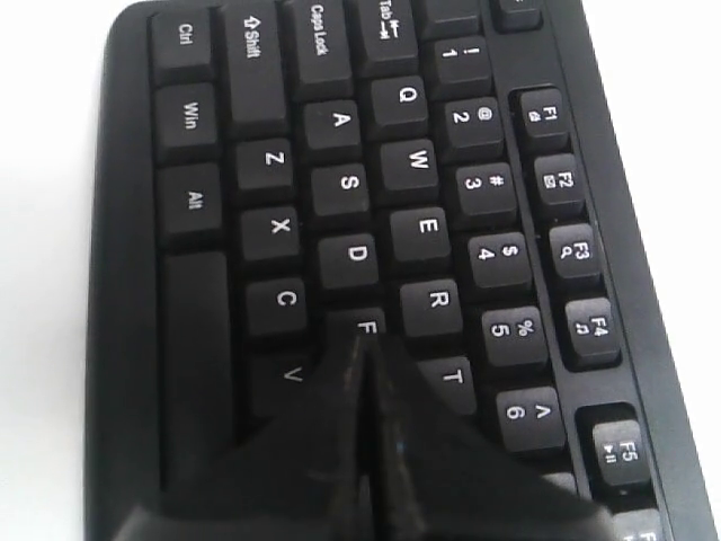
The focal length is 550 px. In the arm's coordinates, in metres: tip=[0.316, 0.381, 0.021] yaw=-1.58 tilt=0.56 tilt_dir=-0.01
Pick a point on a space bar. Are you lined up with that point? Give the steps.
Space bar: at (196, 315)
Spot straight below the gripper: (365, 400)
Gap right in the image ≈ -0.041 m
Gap up in the image ≈ 0.020 m
Image right, in the arm's axes = (cos(yaw), sin(yaw)) = (cos(-1.58), sin(-1.58)) = (-0.009, -1.000)
Image up, in the arm's axes = (-sin(yaw), cos(yaw)) = (1.000, -0.009)
Move = gap right * image right + gap up * image up = -0.041 * (-0.009, -1.000) + 0.020 * (1.000, -0.009) = (0.020, 0.041) m
Target = tip + move = (0.316, 0.381) + (0.020, 0.041) = (0.336, 0.422) m
Length of the move = sqrt(0.020^2 + 0.041^2) = 0.046 m
Lined up (within 0.02 m)? 0.046 >= 0.02, so no
